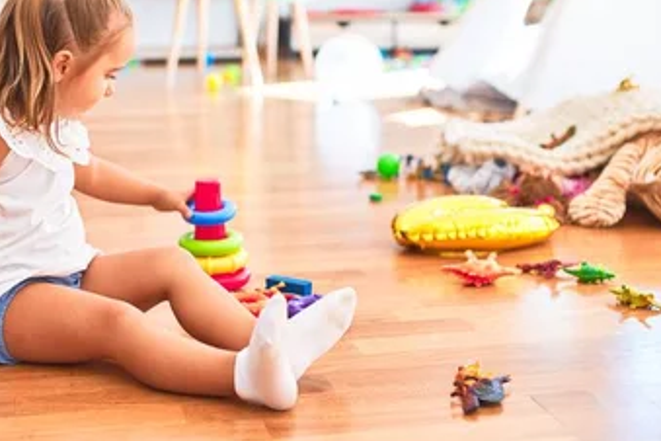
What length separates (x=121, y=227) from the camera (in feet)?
6.93

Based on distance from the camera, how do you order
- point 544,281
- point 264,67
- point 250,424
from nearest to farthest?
point 250,424
point 544,281
point 264,67

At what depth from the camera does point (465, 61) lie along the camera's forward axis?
369 centimetres

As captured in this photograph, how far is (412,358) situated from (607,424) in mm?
274

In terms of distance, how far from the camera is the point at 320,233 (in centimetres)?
210

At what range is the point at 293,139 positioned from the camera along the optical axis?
3.14 m

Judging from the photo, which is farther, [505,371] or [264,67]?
[264,67]

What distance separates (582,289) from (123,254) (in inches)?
28.0

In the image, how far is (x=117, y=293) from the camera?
56.4 inches

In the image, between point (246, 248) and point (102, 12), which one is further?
point (246, 248)

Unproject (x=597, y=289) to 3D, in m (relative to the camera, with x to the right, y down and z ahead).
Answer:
(0.39, 0.10, 1.76)

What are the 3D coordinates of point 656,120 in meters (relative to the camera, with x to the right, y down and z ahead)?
(0.60, -0.19, 2.19)

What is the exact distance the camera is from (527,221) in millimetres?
1979

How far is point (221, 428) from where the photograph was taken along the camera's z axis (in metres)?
1.21

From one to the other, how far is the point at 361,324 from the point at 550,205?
74cm

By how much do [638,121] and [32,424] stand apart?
4.56ft

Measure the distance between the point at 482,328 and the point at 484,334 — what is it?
0.02 meters

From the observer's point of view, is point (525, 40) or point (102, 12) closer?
point (102, 12)

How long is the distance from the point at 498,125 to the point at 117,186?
1.28 meters

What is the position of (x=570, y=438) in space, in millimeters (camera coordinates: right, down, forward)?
(243, 221, 1214)

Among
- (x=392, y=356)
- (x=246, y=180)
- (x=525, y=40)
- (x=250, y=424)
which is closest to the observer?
(x=250, y=424)

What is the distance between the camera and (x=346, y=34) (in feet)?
17.6

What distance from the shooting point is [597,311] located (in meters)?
1.66
